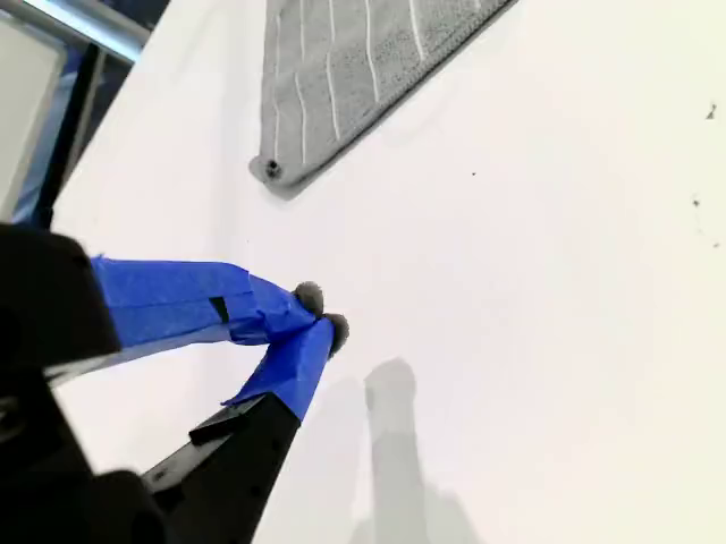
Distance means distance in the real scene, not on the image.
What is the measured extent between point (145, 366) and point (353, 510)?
0.200 metres

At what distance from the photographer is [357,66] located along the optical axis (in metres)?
0.231

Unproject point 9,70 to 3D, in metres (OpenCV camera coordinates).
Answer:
(-1.191, -0.669, 1.704)

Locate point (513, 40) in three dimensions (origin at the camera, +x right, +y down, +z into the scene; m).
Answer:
(0.047, -0.073, 0.163)

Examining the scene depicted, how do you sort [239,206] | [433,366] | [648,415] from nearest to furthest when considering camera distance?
[648,415] → [433,366] → [239,206]

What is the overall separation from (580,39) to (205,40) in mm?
407

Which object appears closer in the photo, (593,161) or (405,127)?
(593,161)

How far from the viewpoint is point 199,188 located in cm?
34.7

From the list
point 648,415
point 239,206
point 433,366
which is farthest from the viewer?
point 239,206

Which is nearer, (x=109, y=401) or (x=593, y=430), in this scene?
(x=593, y=430)

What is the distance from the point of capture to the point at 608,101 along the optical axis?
5.16 inches

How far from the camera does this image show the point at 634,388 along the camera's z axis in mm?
105

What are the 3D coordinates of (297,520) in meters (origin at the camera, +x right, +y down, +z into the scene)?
(-0.022, 0.081, 0.166)

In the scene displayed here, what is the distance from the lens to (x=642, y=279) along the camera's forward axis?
11.1cm

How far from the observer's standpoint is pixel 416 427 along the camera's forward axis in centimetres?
14.3

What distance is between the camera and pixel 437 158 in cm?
17.2

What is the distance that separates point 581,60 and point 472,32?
50 millimetres

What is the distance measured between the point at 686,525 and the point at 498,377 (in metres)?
0.048

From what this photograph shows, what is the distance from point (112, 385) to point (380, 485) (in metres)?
0.258

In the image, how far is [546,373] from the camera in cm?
12.0

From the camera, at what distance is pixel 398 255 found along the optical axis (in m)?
0.171

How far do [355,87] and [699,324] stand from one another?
0.557 ft

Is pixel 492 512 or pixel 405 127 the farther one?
pixel 405 127
